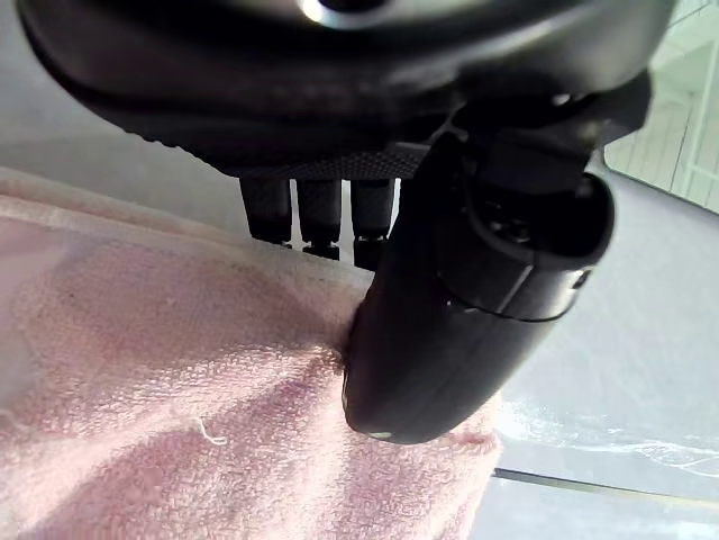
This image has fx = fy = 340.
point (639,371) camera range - 0.260 m
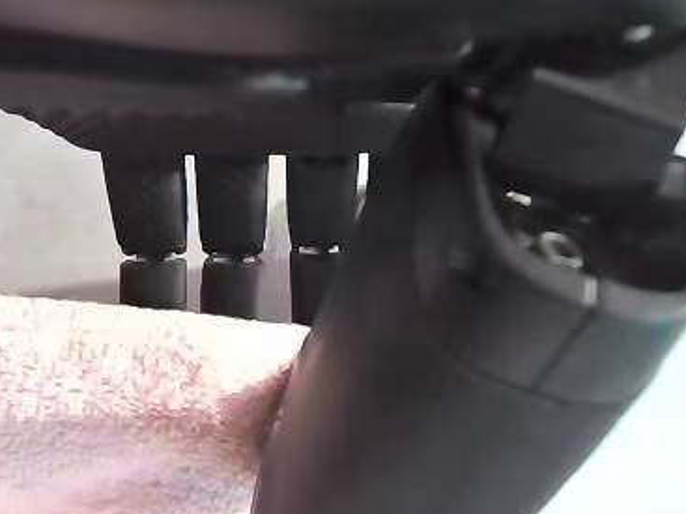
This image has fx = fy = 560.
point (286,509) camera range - 0.084 m
